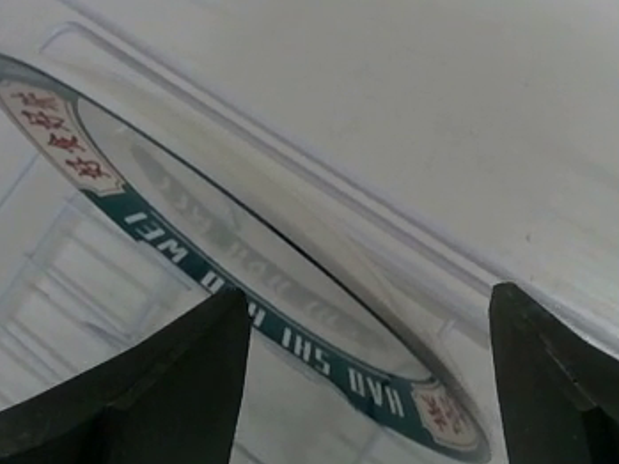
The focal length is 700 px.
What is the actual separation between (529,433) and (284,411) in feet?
0.671

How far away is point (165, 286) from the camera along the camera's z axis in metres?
0.326

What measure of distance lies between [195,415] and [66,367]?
23.9 cm

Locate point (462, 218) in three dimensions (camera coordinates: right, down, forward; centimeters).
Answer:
(6.5, -0.6, 29.6)

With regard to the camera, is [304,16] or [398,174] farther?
[304,16]

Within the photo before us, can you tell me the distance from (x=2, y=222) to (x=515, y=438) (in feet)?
0.986

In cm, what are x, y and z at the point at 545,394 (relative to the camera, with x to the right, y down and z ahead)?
(3.2, 2.2, 9.4)

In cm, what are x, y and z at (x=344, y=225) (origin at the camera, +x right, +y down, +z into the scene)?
(1.6, -0.3, 31.0)

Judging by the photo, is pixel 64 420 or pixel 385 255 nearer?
pixel 64 420

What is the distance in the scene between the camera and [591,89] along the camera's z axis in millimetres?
291

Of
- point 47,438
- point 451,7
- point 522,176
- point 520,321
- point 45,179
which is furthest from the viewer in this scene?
point 45,179

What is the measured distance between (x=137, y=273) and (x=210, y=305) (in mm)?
204

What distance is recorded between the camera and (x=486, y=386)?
282 millimetres

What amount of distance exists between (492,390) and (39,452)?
236mm

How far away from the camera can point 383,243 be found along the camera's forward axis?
0.304 m

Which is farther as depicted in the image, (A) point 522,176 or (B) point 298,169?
(B) point 298,169

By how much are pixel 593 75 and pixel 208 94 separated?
17.6 centimetres

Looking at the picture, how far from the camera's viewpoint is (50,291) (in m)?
0.341

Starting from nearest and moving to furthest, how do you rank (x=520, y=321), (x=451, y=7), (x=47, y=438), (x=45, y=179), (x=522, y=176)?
(x=47, y=438) → (x=520, y=321) → (x=522, y=176) → (x=451, y=7) → (x=45, y=179)

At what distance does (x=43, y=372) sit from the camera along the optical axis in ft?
1.096

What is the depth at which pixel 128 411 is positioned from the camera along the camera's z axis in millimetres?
87

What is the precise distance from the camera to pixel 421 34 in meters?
0.316

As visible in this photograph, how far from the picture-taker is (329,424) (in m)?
0.296
